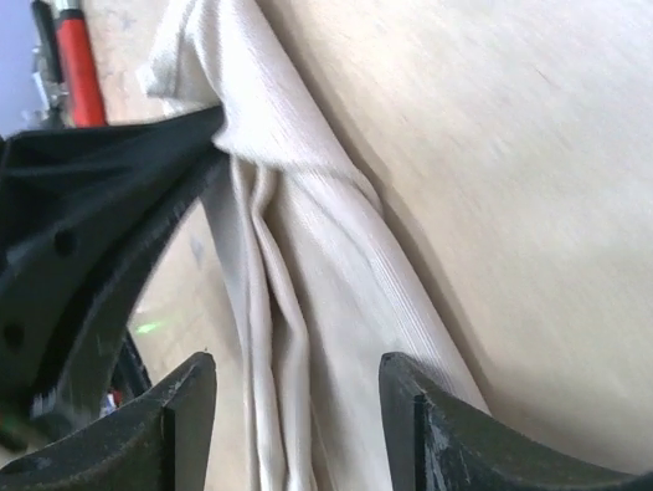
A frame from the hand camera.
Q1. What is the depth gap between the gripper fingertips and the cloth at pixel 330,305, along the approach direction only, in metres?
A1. 0.035 metres

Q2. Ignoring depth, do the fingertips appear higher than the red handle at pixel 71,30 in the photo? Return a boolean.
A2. false

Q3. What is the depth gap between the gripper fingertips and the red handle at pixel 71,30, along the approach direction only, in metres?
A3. 0.284 metres

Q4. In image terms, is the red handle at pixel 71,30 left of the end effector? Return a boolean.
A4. true

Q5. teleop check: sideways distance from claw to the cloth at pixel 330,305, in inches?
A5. 0.4 inches to the right

